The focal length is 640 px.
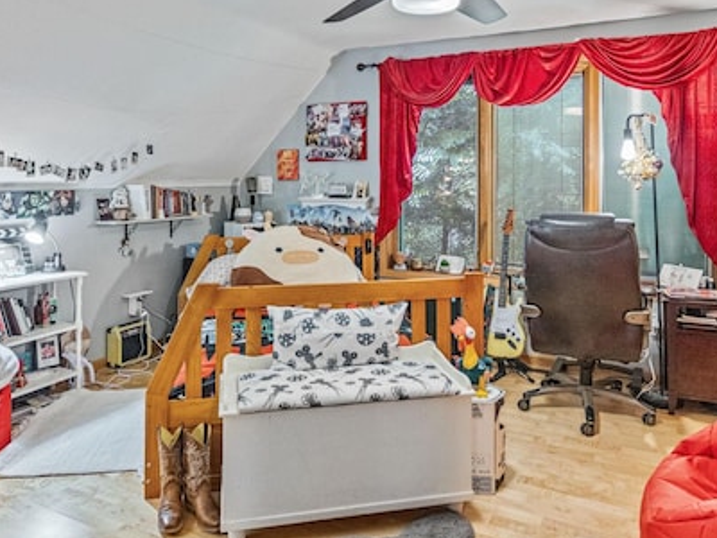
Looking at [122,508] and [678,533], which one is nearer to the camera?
[678,533]

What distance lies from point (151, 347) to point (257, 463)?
2.76 metres

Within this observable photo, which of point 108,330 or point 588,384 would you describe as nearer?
point 588,384

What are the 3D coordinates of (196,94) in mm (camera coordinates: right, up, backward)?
(-1069, 1153, -4147)

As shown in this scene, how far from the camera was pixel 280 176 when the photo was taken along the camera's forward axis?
5.32 meters

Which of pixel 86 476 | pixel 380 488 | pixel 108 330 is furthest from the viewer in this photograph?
pixel 108 330

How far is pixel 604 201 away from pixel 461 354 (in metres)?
1.93

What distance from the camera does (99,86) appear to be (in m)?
3.50

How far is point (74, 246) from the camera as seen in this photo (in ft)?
13.9

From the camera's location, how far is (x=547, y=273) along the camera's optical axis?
11.0 feet

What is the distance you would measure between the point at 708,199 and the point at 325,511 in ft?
9.68

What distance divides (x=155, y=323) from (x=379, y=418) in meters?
3.09

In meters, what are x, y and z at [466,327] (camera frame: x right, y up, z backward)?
(0.46, -0.24, -2.75)

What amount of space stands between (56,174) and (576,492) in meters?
3.34

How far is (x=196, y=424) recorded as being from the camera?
2.59 meters

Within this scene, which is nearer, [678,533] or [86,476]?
[678,533]

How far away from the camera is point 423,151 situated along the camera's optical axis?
482 cm

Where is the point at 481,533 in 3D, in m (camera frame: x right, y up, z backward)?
(0.45, -0.96, -2.41)

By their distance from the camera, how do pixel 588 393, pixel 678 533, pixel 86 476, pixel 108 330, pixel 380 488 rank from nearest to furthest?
pixel 678 533 → pixel 380 488 → pixel 86 476 → pixel 588 393 → pixel 108 330

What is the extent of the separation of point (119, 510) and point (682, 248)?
3.52 m

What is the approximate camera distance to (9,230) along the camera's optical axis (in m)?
3.79

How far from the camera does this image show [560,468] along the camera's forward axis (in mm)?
2939

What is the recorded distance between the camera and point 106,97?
11.9ft
